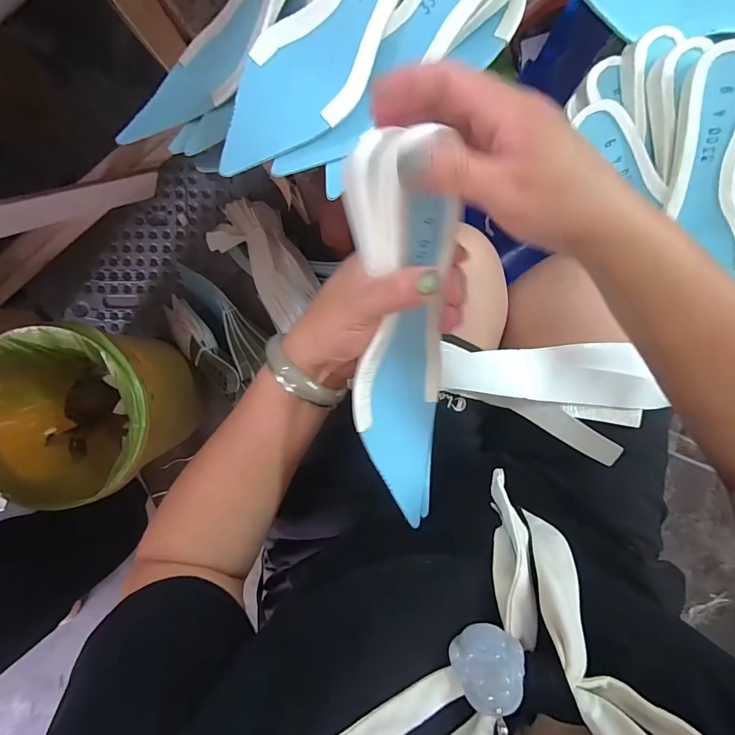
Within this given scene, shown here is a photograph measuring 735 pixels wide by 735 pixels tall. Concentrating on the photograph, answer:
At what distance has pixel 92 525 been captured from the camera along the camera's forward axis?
2.498 feet

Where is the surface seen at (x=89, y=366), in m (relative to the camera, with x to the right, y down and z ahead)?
(-0.506, -0.002, 0.743)

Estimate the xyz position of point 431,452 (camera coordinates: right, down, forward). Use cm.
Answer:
(5.0, 6.7, 32.2)

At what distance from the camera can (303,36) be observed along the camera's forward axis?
12.25 inches

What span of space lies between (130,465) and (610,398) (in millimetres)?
628

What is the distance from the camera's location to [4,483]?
638 mm

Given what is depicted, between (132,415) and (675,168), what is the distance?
70.1cm

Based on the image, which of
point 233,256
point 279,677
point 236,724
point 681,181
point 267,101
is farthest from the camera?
point 233,256

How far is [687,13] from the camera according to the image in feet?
1.334

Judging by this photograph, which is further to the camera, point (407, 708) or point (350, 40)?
point (350, 40)

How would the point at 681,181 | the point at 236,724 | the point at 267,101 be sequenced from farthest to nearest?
the point at 681,181
the point at 267,101
the point at 236,724

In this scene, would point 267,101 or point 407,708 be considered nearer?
point 407,708

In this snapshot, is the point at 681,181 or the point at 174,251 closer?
the point at 681,181

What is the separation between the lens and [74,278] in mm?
849

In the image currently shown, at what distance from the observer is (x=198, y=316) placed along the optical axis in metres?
0.795

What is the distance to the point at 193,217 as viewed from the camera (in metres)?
0.840

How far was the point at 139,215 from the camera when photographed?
2.752 feet

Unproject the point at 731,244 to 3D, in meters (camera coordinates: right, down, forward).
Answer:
(0.344, -0.117, 0.386)

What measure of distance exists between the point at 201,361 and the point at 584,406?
67.0 cm

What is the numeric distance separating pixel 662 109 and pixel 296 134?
1.083ft

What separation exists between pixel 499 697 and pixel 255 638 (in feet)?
0.406

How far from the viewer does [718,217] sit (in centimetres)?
38.2

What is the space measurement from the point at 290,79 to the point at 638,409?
0.411m
